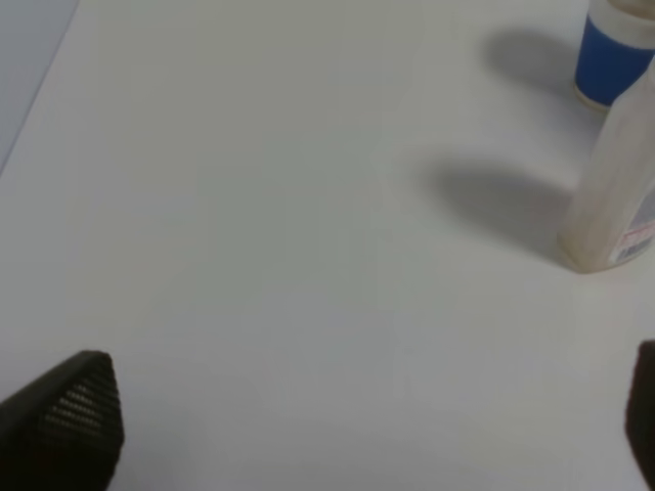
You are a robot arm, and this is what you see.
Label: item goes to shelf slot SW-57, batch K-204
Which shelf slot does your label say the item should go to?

Shelf slot SW-57

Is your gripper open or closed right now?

Open, fingers wide apart

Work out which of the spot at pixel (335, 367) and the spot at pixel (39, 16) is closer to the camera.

The spot at pixel (335, 367)

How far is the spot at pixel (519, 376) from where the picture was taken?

14.0 inches

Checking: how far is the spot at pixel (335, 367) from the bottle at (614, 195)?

7.2 inches

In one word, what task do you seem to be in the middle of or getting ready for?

Grasping

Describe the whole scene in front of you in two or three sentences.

A plain, pale surface fills most of the view, with dark gripper fingertips at the lower left and right edges. On the right side stand a whitish bottle with a label and, behind it, a white container with a blue band, both partly cut off by the frame. Soft shadows stretch to the left of both items.

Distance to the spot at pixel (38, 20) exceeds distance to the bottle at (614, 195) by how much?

7.3 inches

